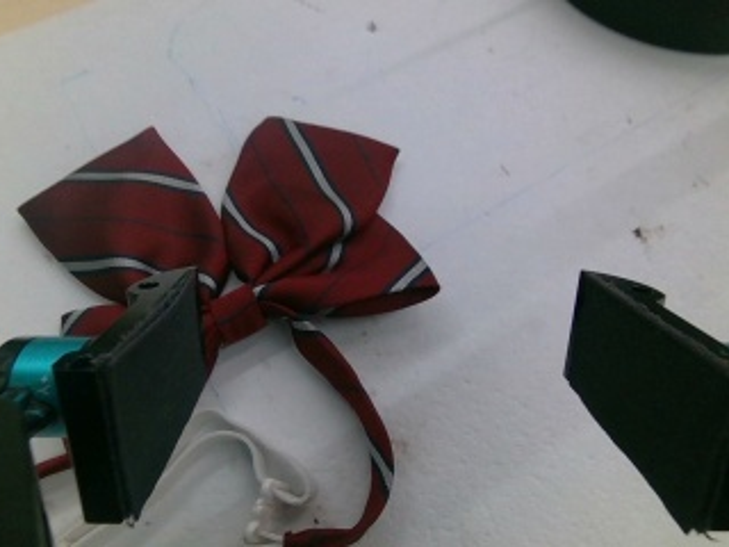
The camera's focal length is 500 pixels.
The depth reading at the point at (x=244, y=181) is 19.7 cm.
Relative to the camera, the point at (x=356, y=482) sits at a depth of 15.9 cm.
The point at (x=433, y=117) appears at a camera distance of 22.4 cm.
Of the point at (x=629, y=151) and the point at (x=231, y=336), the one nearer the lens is the point at (x=231, y=336).
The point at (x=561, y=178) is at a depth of 21.3 cm.
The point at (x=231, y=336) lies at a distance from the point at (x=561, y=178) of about 14.9 cm.
